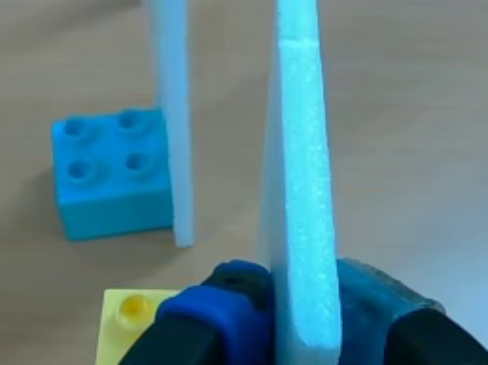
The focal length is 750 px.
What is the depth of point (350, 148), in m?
0.24
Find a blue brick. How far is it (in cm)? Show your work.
Position in the image: (108, 157)
Edges: (105, 117), (119, 233)
Apparent size = √((119 − 105)² + (233 − 117)²) = 117 px
Real size ≈ 3.3 cm
Distance = focal length × real size / apparent size = 750 × 3.3 / 117 = 21.2 cm
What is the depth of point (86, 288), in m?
0.21
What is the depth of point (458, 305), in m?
0.22
